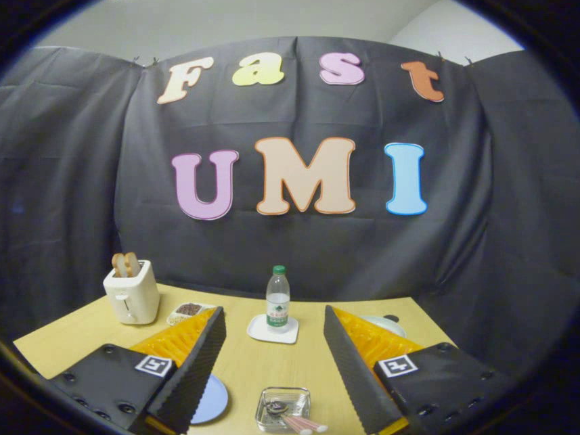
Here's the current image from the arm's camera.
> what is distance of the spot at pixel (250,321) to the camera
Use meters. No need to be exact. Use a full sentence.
In camera coordinates, the spot at pixel (250,321) has a depth of 0.59 m.
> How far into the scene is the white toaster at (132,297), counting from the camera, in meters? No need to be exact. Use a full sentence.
Measured from the camera, the white toaster at (132,297) is 0.46 m away.
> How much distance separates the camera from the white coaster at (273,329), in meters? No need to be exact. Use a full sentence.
The white coaster at (273,329) lies at roughly 0.54 m from the camera.
